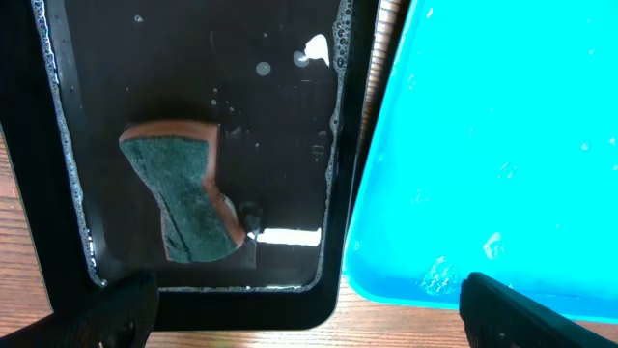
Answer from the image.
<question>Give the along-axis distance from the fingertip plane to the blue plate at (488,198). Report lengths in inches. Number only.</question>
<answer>5.7</answer>
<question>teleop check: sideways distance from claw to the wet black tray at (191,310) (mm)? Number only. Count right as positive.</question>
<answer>-90</answer>
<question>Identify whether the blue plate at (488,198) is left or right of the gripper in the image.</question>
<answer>right</answer>
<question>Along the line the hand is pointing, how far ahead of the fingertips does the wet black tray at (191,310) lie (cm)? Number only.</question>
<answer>9.7</answer>
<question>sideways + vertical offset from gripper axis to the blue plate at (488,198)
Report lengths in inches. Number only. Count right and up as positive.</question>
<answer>[5.6, -2.2]</answer>
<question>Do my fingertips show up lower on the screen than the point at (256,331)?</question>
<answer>no</answer>
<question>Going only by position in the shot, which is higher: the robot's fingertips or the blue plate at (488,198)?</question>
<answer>the blue plate at (488,198)</answer>
